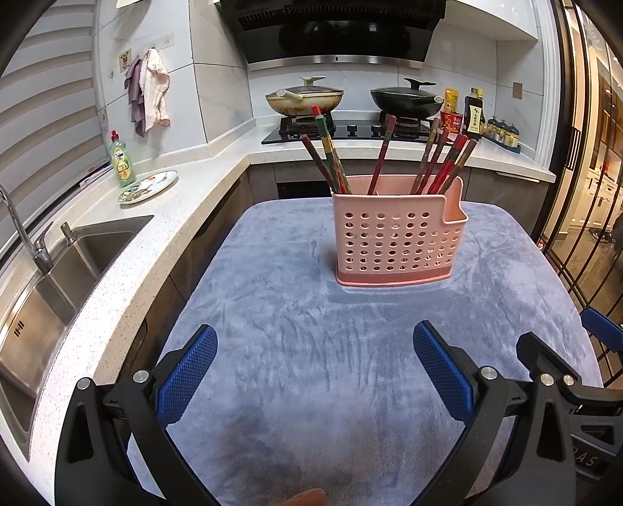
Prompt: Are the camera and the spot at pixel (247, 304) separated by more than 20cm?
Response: yes

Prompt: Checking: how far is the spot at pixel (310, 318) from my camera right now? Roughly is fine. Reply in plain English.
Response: Depth: 31cm.

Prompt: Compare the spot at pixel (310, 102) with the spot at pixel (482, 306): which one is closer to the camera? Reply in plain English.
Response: It looks like the spot at pixel (482, 306) is nearer.

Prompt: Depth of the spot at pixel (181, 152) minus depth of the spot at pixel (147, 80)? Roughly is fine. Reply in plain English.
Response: Around 23cm deeper.

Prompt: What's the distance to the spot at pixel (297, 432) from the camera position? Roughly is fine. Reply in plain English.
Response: It's 20cm away.

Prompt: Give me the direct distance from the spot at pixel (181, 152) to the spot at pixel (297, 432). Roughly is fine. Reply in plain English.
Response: Straight line: 88cm.

